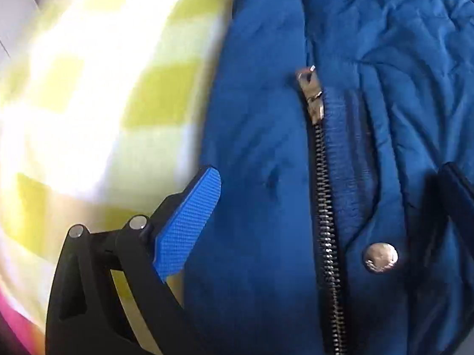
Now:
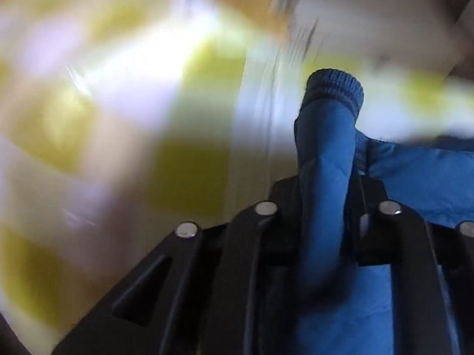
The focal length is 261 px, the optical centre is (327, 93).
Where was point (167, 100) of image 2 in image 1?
out of view
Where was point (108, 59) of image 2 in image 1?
out of view
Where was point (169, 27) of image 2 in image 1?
out of view
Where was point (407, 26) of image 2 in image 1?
out of view
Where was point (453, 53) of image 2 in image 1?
out of view
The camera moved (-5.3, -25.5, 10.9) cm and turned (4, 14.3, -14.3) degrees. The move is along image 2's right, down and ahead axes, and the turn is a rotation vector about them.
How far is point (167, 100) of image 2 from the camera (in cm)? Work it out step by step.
Match in image 1: out of view, so can't triangulate
Depth ≈ 18.6 cm
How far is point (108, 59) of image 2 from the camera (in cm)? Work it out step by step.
Match in image 1: out of view, so can't triangulate
Depth ≈ 14.3 cm
